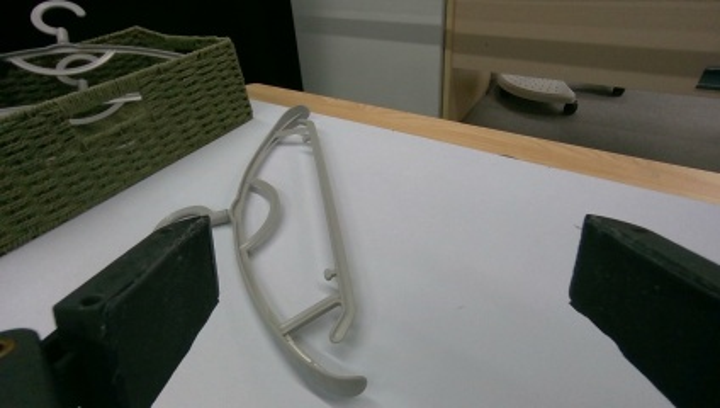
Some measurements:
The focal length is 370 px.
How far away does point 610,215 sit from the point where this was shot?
13.2 inches.

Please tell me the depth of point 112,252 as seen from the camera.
Roughly 14.1 inches from the viewpoint.

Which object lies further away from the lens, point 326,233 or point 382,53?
Point 382,53 is further away.

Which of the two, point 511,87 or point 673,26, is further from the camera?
Point 511,87.

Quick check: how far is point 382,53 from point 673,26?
I get 37.2 inches.

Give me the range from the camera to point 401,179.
It's about 16.1 inches away.

